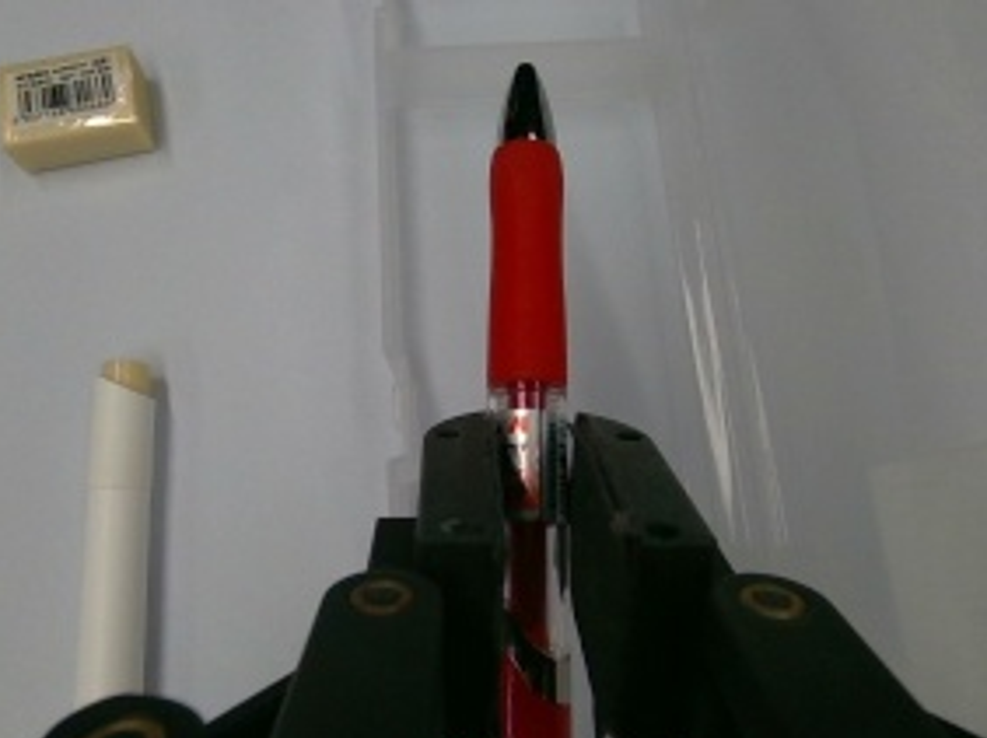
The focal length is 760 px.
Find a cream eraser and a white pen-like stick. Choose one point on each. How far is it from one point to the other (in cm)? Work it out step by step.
Cream eraser: at (71, 96), depth ~ 17.9 cm
White pen-like stick: at (124, 438), depth ~ 16.0 cm
Gap in the image plane ~ 8.3 cm
Depth gap = 17.9 - 16.0 = 1.9 cm
Straight-line distance = sqrt(gap in the image plane**2 + depth gap**2) = sqrt(8.3**2 + 1.9**2) = 8.5 cm
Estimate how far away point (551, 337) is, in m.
0.096
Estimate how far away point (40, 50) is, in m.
0.197
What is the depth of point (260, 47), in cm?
19.7
